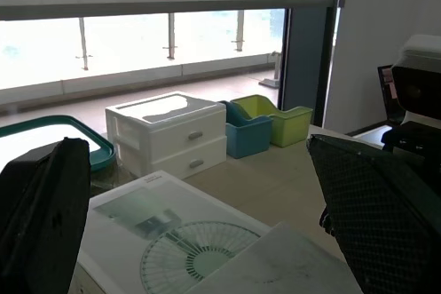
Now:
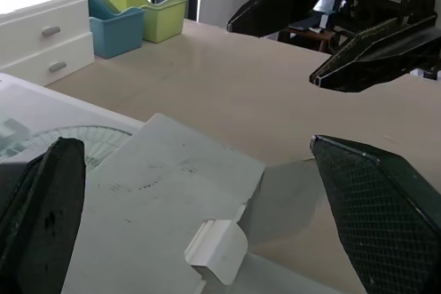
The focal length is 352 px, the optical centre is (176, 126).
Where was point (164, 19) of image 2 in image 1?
[290, 126]
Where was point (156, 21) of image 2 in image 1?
[283, 128]
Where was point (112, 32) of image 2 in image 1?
[243, 136]
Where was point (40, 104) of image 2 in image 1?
[189, 199]
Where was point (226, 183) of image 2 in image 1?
[338, 292]
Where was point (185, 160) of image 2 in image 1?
[303, 266]
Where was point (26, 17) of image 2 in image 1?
[179, 124]
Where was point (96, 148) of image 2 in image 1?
[230, 243]
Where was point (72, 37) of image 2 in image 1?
[210, 140]
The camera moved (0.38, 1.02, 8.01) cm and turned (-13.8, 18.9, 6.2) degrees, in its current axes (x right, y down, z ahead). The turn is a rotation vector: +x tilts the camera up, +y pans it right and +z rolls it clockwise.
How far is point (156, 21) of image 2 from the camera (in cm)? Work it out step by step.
Same point in image 1: (283, 128)
Lens distortion: small
With the camera's turn undone = (283, 128) rotated by (13.8, -18.9, -6.2) degrees = (160, 38)
Shift in y = 38 - 21 = 17 px
Pixels from centre = 38 - 126 = -88 px
Depth = (focal length × move down - pixels from centre × move ahead) / shift = (352 × 1.02 - (-88) × 8.01) / 17 = (359.04 - (-704.88)) / 17 = 1063.92 / 17 = 62.6 cm
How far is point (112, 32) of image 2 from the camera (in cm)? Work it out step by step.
Same point in image 1: (243, 136)
Lens distortion: small
With the camera's turn undone = (243, 136) rotated by (13.8, -18.9, -6.2) degrees = (122, 49)
Shift in y = 49 - 32 = 17 px
Pixels from centre = 49 - 126 = -77 px
Depth = (focal length × move down - pixels from centre × move ahead) / shift = (352 × 1.02 - (-77) × 8.01) / 17 = (359.04 - (-616.77)) / 17 = 975.81 / 17 = 57.4 cm
